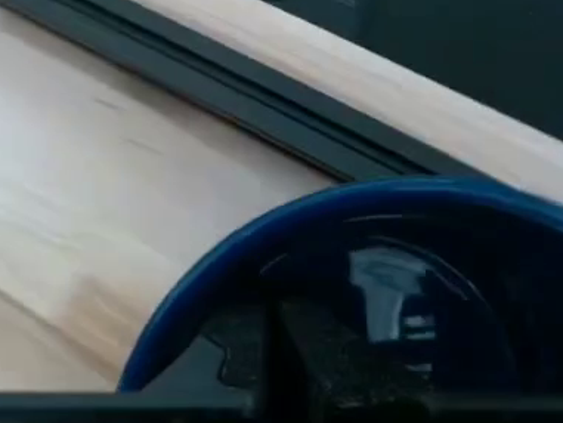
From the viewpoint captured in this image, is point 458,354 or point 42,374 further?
point 42,374

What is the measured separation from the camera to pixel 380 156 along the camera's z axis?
0.161 meters

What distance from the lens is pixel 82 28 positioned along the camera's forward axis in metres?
0.167

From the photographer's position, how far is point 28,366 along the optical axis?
0.547ft

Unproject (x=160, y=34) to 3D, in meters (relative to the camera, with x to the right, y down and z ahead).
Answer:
(-0.042, -0.061, 0.161)

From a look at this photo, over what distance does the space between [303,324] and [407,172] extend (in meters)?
0.095

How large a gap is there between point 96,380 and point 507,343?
0.135m

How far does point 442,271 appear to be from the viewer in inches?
5.62

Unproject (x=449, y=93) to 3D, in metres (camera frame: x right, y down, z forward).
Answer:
(0.056, -0.040, 0.171)

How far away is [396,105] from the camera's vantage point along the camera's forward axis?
0.542ft

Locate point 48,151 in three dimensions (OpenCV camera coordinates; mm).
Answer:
(-90, -23, 174)

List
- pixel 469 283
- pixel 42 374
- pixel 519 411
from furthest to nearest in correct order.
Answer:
pixel 42 374 → pixel 469 283 → pixel 519 411

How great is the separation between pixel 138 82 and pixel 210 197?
5.3cm

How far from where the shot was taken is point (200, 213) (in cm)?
17.0

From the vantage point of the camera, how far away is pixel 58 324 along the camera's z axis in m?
0.168

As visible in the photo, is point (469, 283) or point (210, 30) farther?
point (210, 30)

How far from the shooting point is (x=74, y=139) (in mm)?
174

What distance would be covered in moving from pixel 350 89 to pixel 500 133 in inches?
2.01

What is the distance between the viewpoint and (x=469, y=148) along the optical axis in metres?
0.164

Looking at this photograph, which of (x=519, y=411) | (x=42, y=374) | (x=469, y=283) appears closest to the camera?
(x=519, y=411)

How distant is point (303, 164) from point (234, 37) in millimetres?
51

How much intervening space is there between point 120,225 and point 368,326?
0.093 metres

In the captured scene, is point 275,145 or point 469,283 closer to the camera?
point 469,283
